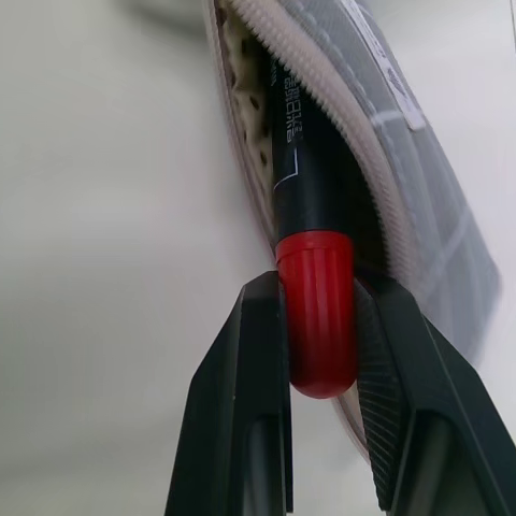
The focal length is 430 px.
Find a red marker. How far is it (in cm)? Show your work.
Pixel: (315, 253)
Edges: (276, 229), (346, 227)
Apparent size = √((346 - 276)² + (229 - 227)²) = 70 px
Actual size ≈ 1.5 cm
Distance = focal length · actual size / apparent size = 430 · 1.5 / 70 = 9.2 cm
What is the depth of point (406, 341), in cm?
6.7
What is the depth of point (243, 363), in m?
0.065
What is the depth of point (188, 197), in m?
0.147
